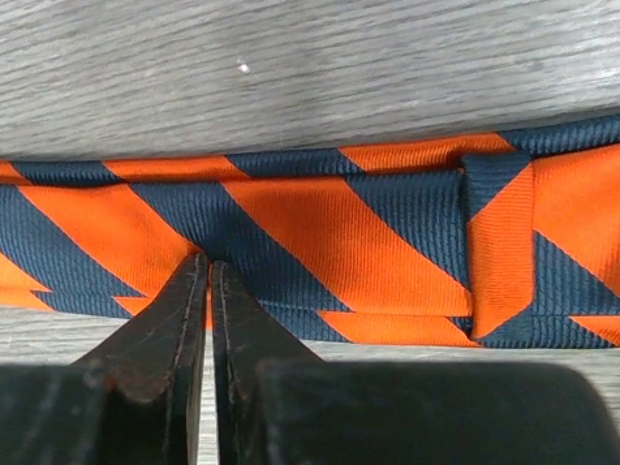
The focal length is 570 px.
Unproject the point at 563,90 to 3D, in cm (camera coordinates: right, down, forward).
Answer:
(5.1, -2.9, 12.3)

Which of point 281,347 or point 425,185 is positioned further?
point 425,185

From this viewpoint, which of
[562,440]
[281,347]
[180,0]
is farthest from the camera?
[180,0]

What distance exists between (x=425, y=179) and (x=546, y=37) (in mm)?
36

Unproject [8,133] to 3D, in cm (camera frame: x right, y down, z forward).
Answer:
(-8.2, -2.7, 14.1)

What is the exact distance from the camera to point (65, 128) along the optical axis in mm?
138

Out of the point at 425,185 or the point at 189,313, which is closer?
the point at 189,313

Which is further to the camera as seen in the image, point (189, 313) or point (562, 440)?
point (189, 313)

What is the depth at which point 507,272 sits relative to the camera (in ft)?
0.420

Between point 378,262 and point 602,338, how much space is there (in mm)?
53

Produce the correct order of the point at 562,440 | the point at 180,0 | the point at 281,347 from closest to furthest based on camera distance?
the point at 562,440, the point at 281,347, the point at 180,0

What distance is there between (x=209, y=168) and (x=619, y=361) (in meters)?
0.111

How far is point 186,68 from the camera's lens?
0.128 meters

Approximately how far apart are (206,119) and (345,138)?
0.033 meters

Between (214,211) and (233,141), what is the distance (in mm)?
18

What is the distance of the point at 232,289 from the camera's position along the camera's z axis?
0.119 meters

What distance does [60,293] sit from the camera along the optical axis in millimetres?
151

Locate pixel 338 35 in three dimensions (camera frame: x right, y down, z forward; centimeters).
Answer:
(0.6, -4.2, 12.1)

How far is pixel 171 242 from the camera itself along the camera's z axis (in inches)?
5.47

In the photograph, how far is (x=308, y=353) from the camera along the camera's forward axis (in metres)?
0.088

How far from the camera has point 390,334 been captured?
14.4 centimetres

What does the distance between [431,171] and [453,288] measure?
0.027 metres

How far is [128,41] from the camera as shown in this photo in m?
0.126
